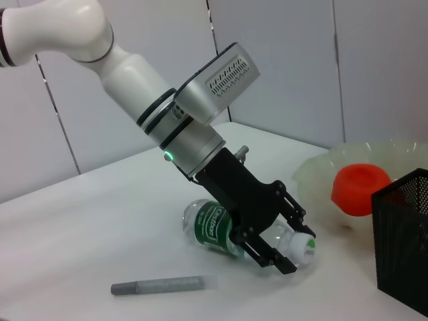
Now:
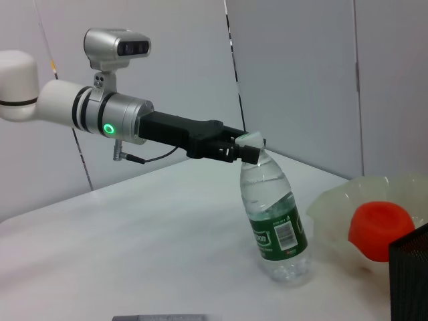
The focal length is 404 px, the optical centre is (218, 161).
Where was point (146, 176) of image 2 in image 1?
[132, 158]
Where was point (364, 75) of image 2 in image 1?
[340, 46]
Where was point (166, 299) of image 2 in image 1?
[161, 267]
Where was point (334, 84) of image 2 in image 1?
[313, 57]
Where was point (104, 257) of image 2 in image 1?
[97, 233]
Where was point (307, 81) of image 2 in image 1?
[287, 55]
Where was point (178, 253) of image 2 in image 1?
[170, 225]
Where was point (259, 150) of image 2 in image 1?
moved
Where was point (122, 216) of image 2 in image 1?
[111, 195]
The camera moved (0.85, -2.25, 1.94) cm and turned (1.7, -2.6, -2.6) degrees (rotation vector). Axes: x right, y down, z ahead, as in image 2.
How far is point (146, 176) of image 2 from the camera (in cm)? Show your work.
Same point in image 1: (132, 158)
Lens distortion: small
With the camera's turn undone = (132, 158) rotated by (-1.7, 2.6, 2.6) degrees = (151, 167)
Parallax in y = 167 − 176 = -9 px, too small to triangulate
Estimated depth ≈ 93.9 cm
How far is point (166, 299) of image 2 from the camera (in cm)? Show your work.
Same point in image 1: (161, 267)
Lens distortion: small
With the camera's turn undone = (161, 267) rotated by (-1.7, 2.6, 2.6) degrees = (174, 277)
Parallax in y = 277 − 299 = -22 px
Pixels from centre = 277 − 161 = 116 px
Depth = (focal length × move down − pixels from centre × move ahead) / parallax = (404 × (-2.25) − 116 × 1.94) / (-22) = (-909 − 225.04) / (-22) = -1134.04 / (-22) = 51.5 cm
